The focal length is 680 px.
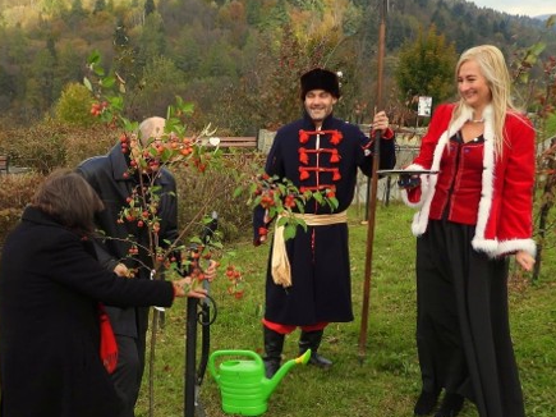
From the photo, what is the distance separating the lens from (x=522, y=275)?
23.6 feet

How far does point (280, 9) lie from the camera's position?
263 ft

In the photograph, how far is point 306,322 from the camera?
4991 millimetres

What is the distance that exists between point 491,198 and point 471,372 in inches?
40.6

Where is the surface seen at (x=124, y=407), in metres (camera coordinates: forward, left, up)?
(3.22, 0.75, -0.97)

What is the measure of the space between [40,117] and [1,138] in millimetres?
49595

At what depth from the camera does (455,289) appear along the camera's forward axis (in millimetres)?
4116

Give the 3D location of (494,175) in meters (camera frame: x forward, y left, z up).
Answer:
(3.99, -1.21, 0.17)

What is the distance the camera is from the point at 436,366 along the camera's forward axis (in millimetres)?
4360

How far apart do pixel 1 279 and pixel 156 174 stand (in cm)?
98

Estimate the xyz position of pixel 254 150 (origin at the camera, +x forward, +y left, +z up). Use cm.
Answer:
(1517, 52, 125)

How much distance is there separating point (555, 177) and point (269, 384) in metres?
3.78

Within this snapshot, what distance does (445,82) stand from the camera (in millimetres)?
34518

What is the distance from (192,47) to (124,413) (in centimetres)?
8020

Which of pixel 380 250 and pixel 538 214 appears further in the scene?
pixel 380 250

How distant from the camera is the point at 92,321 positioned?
9.72 ft

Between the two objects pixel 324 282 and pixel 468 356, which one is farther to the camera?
pixel 324 282

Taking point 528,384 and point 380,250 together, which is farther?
point 380,250

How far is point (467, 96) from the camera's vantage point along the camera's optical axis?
4078 mm

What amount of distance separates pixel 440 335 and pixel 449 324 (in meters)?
0.12

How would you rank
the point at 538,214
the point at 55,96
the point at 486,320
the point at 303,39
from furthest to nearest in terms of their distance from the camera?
1. the point at 55,96
2. the point at 303,39
3. the point at 538,214
4. the point at 486,320

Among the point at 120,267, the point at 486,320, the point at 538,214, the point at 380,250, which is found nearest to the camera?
the point at 120,267

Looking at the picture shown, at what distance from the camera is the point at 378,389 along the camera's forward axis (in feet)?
15.9
